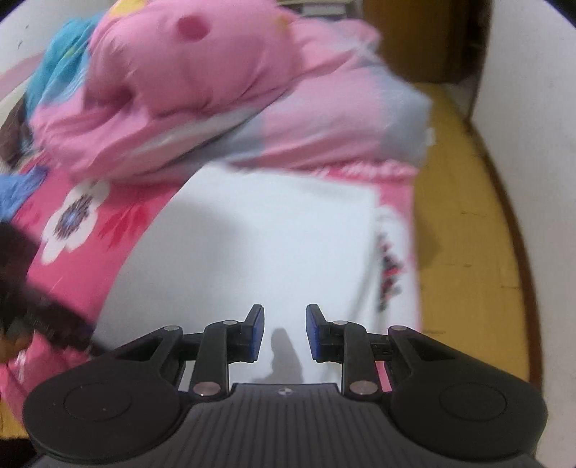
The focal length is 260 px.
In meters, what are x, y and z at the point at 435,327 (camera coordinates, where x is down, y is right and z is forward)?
(0.247, 0.472, 0.760)

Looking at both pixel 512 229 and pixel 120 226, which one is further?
pixel 512 229

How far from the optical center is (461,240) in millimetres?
904

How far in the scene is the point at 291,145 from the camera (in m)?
0.406

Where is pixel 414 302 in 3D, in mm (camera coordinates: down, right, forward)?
(65, 157, 314)

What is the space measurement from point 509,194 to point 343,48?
96.6 cm

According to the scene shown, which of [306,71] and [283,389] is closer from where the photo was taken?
[283,389]

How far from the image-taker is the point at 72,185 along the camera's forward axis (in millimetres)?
539

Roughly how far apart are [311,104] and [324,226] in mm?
257

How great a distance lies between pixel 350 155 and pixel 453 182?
3.099 ft

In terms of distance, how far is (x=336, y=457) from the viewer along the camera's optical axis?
0.118 feet

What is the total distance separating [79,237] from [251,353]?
539mm

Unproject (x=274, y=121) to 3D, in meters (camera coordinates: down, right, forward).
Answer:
(-0.209, -0.028, 0.391)

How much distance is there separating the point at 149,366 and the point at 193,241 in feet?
0.677

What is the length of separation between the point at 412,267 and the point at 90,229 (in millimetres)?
586

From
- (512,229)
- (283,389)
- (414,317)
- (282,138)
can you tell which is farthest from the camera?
(512,229)

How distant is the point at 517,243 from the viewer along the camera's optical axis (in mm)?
806

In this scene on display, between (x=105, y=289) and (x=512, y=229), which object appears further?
(x=512, y=229)

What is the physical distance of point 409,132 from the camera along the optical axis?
16.08 inches

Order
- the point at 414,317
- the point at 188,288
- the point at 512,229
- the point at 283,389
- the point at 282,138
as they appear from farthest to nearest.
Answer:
the point at 512,229, the point at 282,138, the point at 414,317, the point at 188,288, the point at 283,389

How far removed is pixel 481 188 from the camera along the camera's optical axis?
1005mm

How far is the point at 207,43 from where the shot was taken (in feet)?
0.926

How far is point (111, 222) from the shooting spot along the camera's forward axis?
1.396 ft
